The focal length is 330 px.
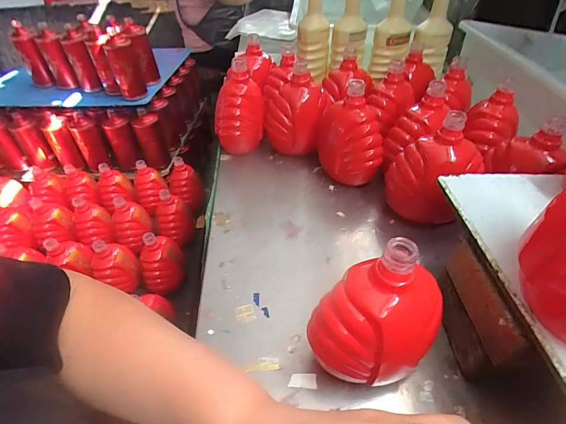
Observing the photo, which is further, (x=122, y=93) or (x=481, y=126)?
(x=122, y=93)

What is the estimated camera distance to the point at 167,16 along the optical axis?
4.838ft

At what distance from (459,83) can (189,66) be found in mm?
1064

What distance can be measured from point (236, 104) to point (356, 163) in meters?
0.245

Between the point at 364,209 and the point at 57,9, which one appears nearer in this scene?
the point at 364,209

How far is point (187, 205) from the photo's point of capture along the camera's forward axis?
99.6cm

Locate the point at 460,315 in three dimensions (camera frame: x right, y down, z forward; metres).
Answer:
(0.188, 0.109, 0.352)

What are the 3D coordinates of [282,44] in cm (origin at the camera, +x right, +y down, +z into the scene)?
(-0.1, -57.6, 114.3)

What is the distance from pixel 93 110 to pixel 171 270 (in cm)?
65.9

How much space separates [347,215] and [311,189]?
8.6 centimetres

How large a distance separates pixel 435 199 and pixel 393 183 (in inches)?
2.57

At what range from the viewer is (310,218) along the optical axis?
542 mm

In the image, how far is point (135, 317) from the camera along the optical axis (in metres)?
0.280

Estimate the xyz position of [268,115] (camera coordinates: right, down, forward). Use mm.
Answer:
(-27, -182, 624)

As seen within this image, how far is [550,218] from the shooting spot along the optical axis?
0.836 ft

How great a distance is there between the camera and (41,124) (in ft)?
3.399

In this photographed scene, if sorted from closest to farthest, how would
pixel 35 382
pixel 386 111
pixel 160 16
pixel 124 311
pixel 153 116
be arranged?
pixel 35 382 < pixel 124 311 < pixel 386 111 < pixel 153 116 < pixel 160 16

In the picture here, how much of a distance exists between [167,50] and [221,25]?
271mm

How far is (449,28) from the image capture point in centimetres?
74.4

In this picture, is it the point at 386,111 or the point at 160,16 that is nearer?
the point at 386,111

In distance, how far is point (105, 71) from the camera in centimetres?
103.7

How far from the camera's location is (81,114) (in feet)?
3.445

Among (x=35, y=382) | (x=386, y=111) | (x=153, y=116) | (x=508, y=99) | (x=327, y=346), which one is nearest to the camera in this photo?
(x=35, y=382)
